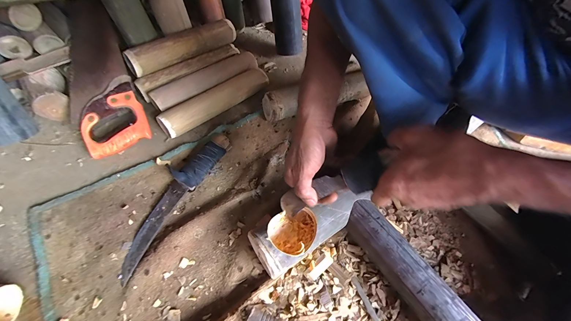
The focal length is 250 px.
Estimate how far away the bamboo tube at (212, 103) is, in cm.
57.3
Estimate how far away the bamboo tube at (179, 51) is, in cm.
58.9
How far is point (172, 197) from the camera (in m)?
0.428
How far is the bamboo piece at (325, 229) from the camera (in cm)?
40.7
